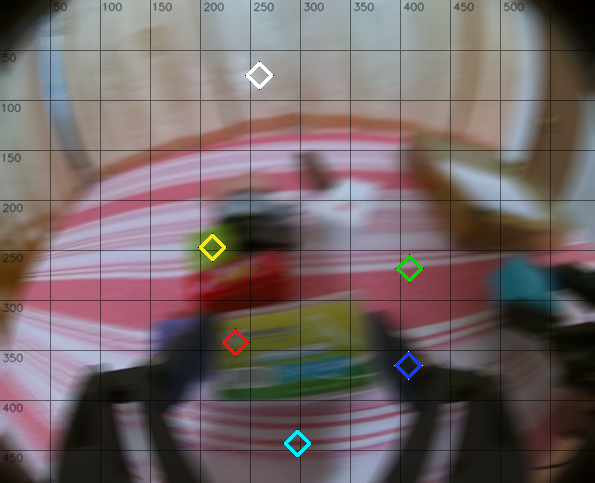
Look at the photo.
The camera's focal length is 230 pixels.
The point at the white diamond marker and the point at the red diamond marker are 404 mm apart.
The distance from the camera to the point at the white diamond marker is 301 mm.
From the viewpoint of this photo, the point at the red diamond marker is 104 mm away.
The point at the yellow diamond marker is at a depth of 147 mm.
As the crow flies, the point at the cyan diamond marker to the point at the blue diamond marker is 80 mm.
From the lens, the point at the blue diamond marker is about 69 mm away.
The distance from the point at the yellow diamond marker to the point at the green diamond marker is 155 mm.
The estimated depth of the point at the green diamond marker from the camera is 172 mm.
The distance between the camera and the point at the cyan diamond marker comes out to 94 mm.
